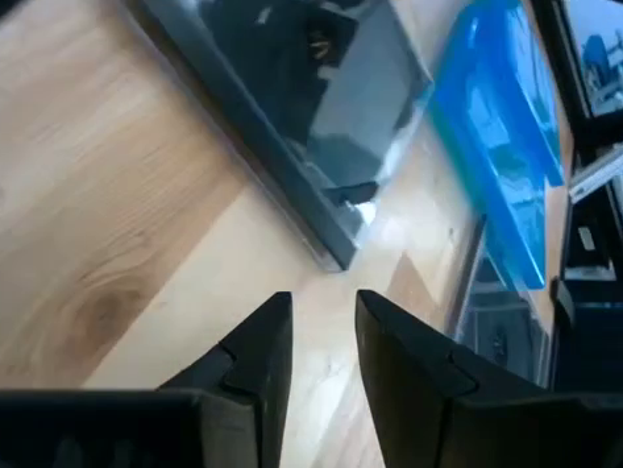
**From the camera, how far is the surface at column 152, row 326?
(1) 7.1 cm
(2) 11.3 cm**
(2) 11.3 cm

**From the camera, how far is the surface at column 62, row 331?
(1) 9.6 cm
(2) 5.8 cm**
(1) 9.6 cm

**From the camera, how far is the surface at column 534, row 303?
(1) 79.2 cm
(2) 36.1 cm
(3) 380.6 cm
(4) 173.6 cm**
(2) 36.1 cm

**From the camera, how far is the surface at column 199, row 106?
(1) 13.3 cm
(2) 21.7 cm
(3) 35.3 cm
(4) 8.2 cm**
(1) 13.3 cm

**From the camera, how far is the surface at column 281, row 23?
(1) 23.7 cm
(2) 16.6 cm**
(2) 16.6 cm

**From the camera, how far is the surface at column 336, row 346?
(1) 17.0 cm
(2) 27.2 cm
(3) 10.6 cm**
(1) 17.0 cm

